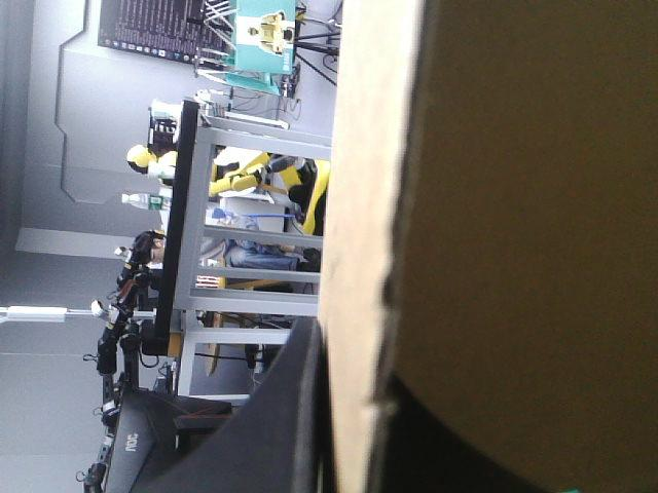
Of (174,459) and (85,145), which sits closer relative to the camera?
(174,459)

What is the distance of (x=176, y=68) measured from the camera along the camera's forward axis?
5.103 meters

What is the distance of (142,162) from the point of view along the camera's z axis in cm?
309.7

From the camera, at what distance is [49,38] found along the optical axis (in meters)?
4.880

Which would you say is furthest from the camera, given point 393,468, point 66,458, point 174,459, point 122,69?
point 122,69

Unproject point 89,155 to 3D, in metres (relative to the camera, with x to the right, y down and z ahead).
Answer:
(-2.364, -0.664, 5.176)

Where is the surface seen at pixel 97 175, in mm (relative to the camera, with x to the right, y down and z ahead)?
(-2310, -470, 5213)

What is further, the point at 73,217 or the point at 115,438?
the point at 73,217

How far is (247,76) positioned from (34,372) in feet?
7.652

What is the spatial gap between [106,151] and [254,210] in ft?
8.011

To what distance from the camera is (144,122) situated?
17.042 ft

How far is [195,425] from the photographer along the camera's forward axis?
152.0 cm

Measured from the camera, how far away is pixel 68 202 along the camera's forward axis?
5242 millimetres

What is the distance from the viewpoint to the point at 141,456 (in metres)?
1.447

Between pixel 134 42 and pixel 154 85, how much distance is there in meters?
0.437

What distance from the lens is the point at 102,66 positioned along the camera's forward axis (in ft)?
16.413

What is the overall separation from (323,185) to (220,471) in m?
3.081
